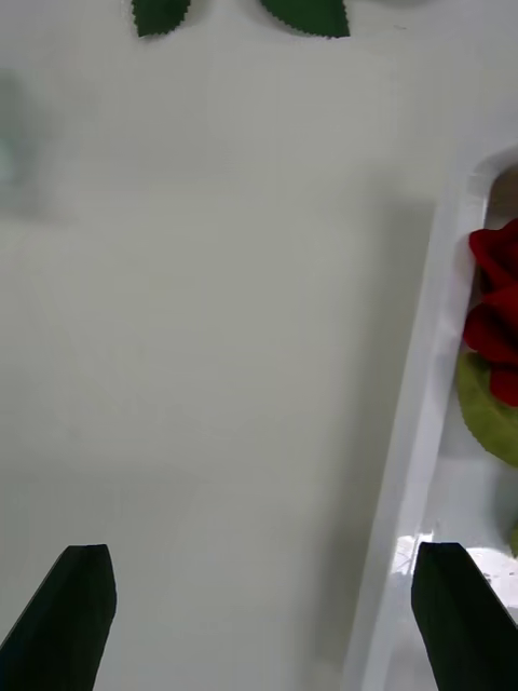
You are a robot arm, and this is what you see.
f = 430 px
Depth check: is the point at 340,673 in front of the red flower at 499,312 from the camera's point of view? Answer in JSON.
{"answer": false}
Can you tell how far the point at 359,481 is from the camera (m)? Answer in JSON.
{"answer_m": 0.240}
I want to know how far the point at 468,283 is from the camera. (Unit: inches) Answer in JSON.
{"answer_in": 7.1}
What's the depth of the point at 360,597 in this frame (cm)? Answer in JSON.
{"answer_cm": 24.9}
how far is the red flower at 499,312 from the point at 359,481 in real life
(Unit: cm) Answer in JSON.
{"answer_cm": 12.0}
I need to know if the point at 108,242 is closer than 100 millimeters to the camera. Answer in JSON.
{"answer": false}
